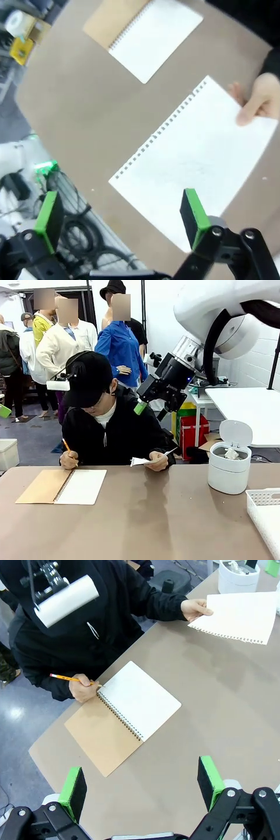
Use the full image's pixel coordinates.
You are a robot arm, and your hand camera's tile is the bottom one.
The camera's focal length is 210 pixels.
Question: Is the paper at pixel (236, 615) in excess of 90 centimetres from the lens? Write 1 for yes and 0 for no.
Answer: 0

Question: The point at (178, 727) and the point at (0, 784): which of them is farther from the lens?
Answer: point at (0, 784)

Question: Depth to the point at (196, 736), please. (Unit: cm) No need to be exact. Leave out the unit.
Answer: 52

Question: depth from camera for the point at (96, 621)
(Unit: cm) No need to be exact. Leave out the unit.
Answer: 57

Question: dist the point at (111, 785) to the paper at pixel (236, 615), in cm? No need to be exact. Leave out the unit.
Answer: 52

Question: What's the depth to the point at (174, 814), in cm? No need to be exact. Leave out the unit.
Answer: 46

